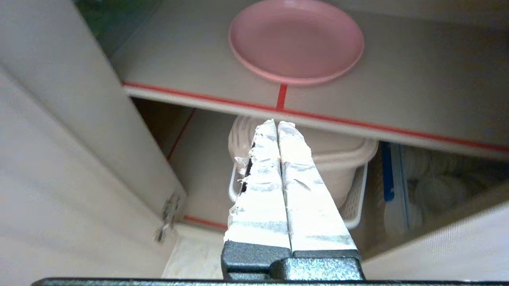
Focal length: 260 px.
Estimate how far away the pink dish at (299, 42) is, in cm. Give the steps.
Real size ≈ 19.6 cm
Endpoints: (229, 42), (363, 42)
Apparent size = 363 - 229 = 134 px
Depth = focal length * real size / apparent size = 260 * 19.6 / 134 = 38.0 cm
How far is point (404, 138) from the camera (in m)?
0.330
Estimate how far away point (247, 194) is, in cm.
8.2
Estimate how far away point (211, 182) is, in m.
0.739
